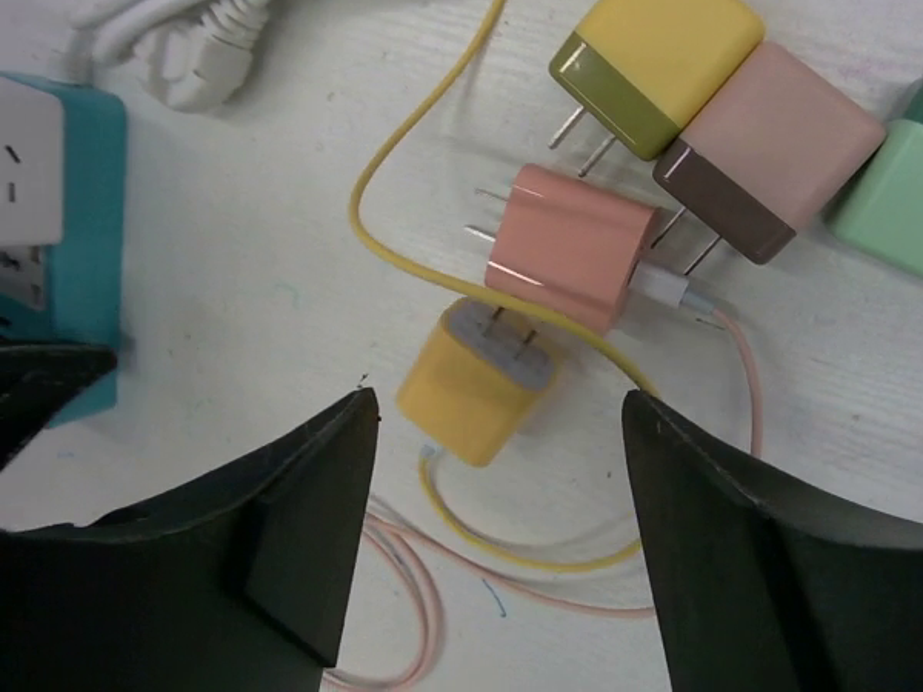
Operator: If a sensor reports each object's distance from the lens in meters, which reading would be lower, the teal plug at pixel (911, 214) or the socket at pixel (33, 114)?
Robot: The teal plug.
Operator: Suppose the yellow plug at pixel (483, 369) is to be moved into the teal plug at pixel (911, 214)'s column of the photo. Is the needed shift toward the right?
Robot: Yes.
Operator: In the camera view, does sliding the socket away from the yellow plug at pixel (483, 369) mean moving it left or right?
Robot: Left.
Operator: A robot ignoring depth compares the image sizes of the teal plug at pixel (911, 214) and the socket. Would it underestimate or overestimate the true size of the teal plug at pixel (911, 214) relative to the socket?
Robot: Overestimate.
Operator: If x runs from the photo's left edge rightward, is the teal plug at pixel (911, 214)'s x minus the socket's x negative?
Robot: No.
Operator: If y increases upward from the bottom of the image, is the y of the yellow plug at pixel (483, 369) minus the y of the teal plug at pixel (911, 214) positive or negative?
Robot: Negative.
